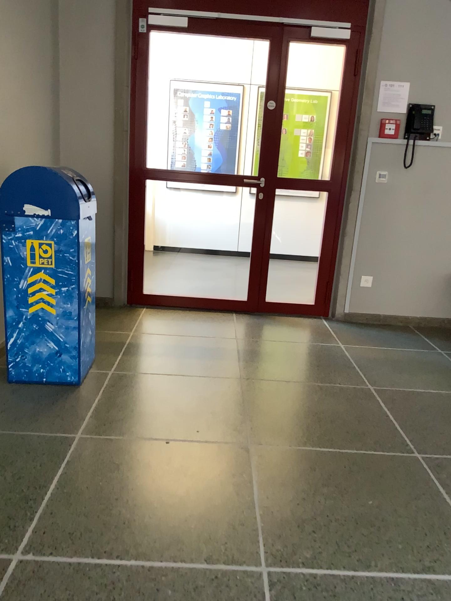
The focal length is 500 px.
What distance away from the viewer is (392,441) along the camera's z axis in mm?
2229

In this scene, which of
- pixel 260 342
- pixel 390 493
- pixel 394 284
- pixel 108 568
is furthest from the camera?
pixel 394 284

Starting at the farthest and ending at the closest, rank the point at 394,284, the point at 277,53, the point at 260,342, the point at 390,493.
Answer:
the point at 394,284 → the point at 277,53 → the point at 260,342 → the point at 390,493

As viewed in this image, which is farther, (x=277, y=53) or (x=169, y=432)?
(x=277, y=53)

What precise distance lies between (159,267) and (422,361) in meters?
2.57

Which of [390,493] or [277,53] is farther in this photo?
[277,53]

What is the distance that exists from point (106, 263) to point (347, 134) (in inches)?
82.7

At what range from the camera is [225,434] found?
7.21ft

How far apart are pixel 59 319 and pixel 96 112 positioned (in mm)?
1899

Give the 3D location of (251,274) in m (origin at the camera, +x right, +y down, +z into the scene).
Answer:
(0.22, -0.16, 4.05)

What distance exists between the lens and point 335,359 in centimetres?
318

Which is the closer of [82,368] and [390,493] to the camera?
[390,493]

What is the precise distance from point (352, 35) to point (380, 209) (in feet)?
4.15

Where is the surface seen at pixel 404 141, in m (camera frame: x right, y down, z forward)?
(1.33, -1.13, 3.71)

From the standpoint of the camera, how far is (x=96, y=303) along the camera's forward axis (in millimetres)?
3883

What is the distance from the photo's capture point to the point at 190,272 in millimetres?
4727

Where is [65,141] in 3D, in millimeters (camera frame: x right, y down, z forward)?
(-1170, -1128, 3695)

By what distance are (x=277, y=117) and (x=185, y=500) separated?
2.94 meters

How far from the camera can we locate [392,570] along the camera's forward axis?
1496 mm

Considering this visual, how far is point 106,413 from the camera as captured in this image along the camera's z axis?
2.31m

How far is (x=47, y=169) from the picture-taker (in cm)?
239

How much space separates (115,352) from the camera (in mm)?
3039

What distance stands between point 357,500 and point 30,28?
3.17 m
